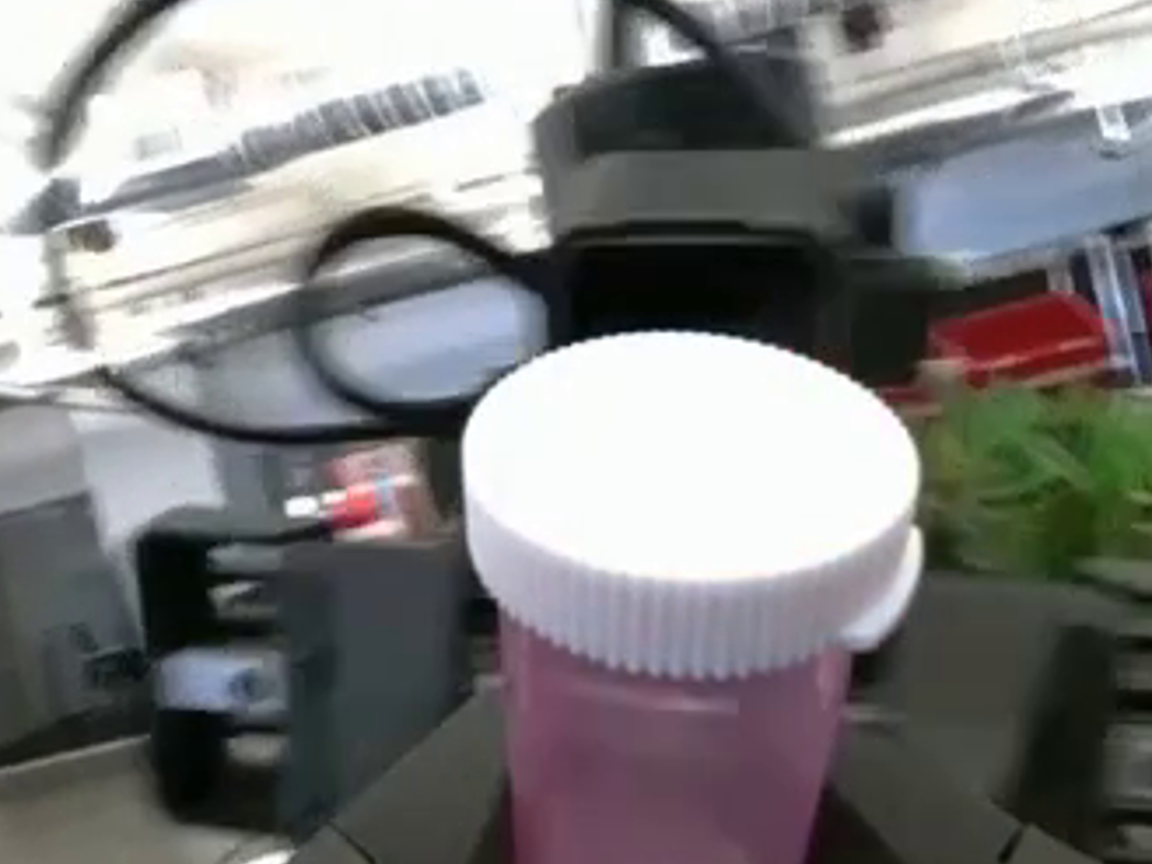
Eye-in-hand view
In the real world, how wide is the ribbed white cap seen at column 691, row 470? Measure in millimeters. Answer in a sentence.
The width across the ribbed white cap seen at column 691, row 470 works out to 25 mm.

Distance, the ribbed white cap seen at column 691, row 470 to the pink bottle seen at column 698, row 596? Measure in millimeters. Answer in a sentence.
The Euclidean distance from the ribbed white cap seen at column 691, row 470 to the pink bottle seen at column 698, row 596 measures 9 mm.

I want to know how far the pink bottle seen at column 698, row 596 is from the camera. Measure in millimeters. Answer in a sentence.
The image puts the pink bottle seen at column 698, row 596 at a depth of 61 mm.

